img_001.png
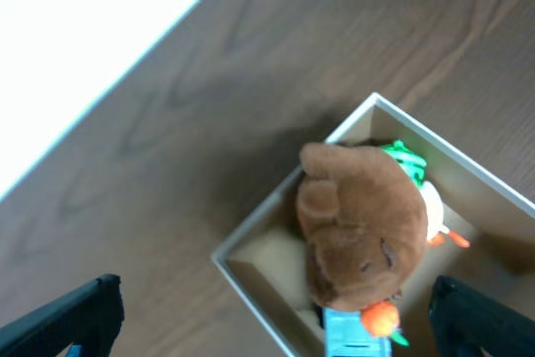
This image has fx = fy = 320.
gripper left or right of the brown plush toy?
left
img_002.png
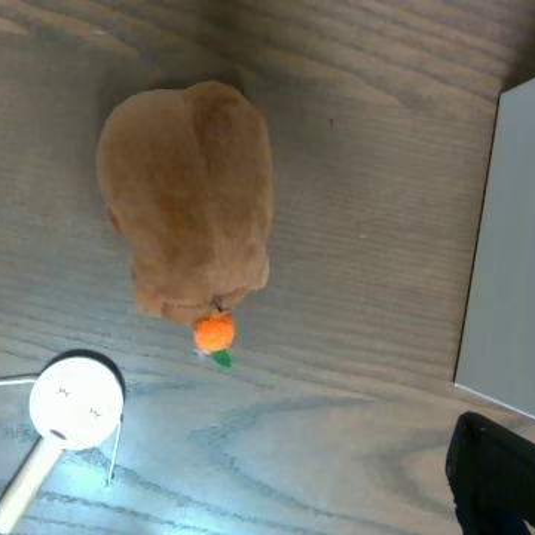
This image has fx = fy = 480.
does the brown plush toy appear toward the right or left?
left
